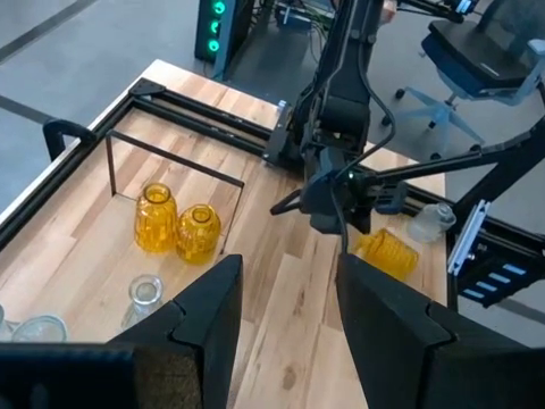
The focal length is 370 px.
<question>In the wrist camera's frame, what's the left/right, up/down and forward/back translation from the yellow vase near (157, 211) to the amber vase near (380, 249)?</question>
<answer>35.2 cm to the right, then 6.9 cm down, then 16.4 cm forward.</answer>
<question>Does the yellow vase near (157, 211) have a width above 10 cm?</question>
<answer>No.</answer>
